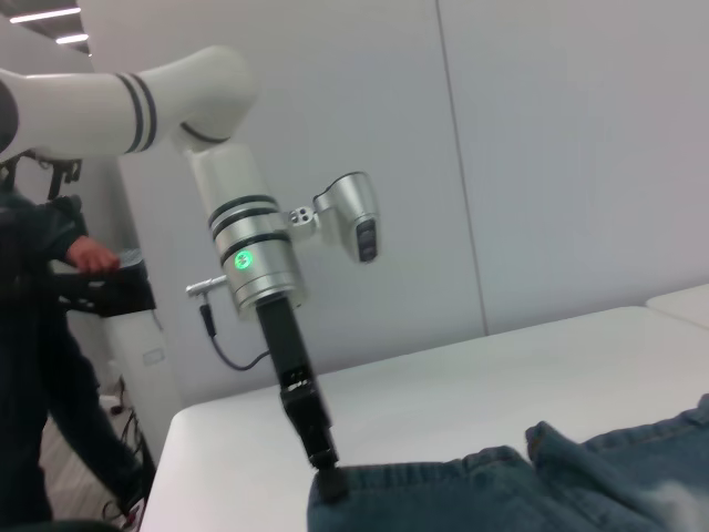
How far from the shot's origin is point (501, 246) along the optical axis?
33.68 inches

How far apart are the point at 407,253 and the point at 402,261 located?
1.1 centimetres

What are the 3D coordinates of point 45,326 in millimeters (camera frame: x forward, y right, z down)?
(1685, -786, 147)

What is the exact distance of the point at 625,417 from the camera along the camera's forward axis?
1.878 ft

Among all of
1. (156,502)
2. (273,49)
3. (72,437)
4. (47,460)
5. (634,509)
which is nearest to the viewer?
(634,509)

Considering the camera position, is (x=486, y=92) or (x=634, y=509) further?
(x=486, y=92)

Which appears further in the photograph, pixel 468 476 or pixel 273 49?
pixel 273 49

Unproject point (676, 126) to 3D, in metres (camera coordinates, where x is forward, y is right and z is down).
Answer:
(0.852, 0.396, -0.177)

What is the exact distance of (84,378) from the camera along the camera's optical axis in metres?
1.764

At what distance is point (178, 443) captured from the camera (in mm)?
699

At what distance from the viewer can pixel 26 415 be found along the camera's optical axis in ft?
4.894

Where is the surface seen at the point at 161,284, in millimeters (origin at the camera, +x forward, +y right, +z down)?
(812, -242, 20)

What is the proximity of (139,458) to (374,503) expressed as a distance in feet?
5.191

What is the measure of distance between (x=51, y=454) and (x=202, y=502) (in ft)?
7.219

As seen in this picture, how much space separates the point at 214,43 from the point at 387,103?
0.208 meters

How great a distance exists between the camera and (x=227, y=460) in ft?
2.093

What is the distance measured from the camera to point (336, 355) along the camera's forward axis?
2.798ft

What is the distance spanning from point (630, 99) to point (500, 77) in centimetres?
17.0

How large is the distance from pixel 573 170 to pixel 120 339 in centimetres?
117.4

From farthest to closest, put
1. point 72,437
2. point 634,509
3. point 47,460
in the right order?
point 47,460
point 72,437
point 634,509

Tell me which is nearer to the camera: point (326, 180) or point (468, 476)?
point (468, 476)

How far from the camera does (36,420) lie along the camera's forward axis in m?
1.519

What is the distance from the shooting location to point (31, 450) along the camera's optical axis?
149.9 cm
